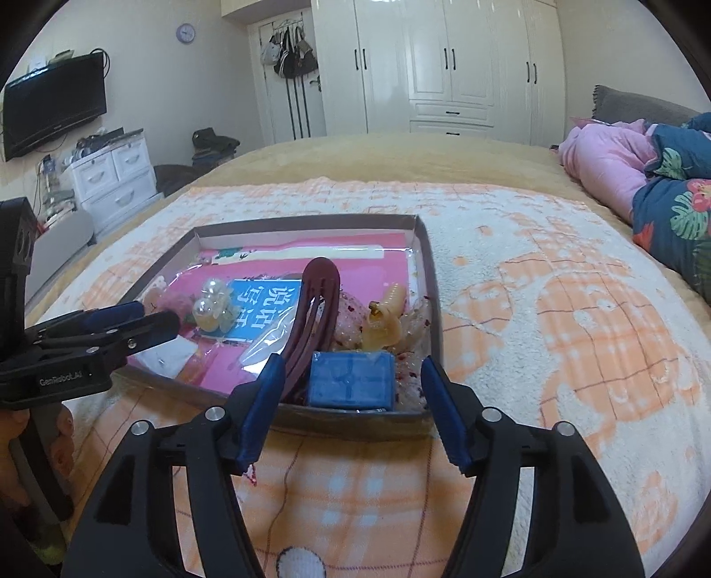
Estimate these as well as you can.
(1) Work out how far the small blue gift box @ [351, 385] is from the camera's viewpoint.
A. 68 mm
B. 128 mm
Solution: B
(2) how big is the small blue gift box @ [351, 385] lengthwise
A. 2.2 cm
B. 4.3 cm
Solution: B
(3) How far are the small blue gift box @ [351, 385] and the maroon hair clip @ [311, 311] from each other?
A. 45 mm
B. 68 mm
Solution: B
